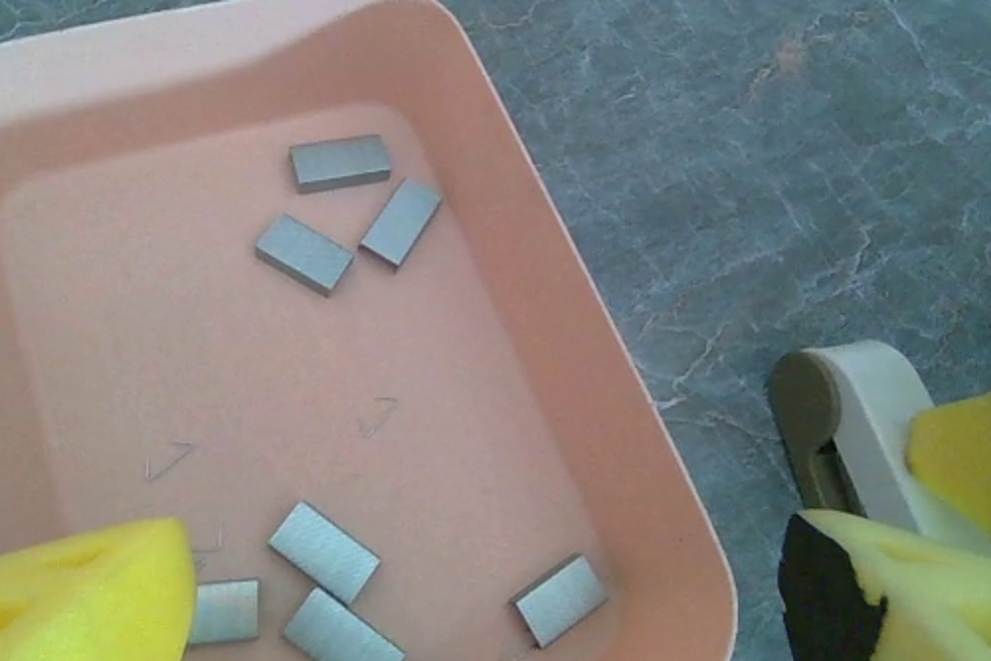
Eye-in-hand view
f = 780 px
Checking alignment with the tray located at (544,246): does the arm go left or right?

right

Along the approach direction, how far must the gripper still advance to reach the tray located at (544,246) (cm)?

~10.2 centimeters

